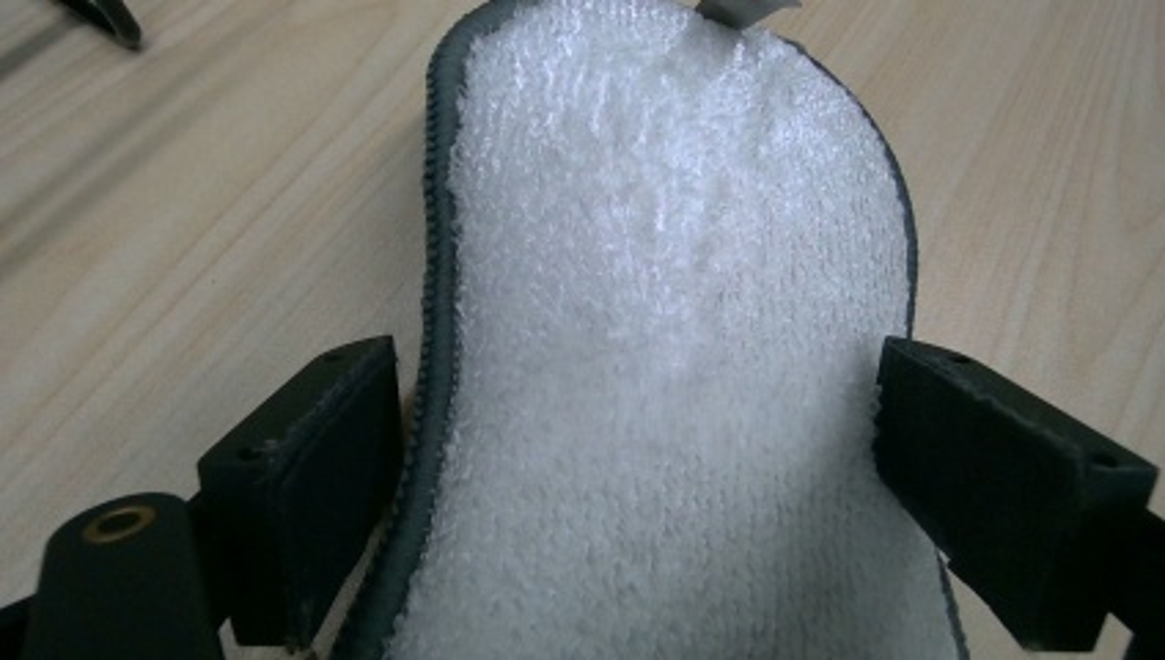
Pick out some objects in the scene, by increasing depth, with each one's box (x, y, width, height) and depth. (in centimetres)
black plastic object: [22, 495, 201, 165], 5.9 cm
black plastic object: [198, 338, 203, 311], 7.1 cm
black plastic object: [874, 338, 291, 314], 7.3 cm

